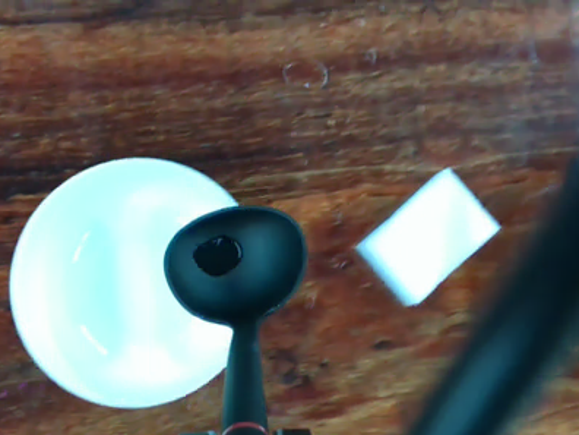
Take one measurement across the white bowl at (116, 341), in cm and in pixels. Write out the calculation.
Actual size ≈ 18.2 cm
Opposite edges: (116, 406), (126, 160)
Apparent size = sqrt((126 - 116)^2 + (406 - 160)^2) = 246 px
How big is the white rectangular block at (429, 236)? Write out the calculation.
Actual size ≈ 10.7 cm
Opposite edges: (383, 279), (474, 196)
Apparent size = sqrt((474 - 383)^2 + (279 - 196)^2) = 123 px
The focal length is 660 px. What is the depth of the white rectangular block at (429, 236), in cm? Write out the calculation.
Distance from the camera = focal length * actual size / apparent size = 660 * 10.7 / 123 = 57.4 cm
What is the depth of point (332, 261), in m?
0.592
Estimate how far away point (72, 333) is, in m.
0.527
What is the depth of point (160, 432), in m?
0.569
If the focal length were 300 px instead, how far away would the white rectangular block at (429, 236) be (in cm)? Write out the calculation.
Distance from the camera = focal length * actual size / apparent size = 300 * 10.7 / 123 = 26.1 cm
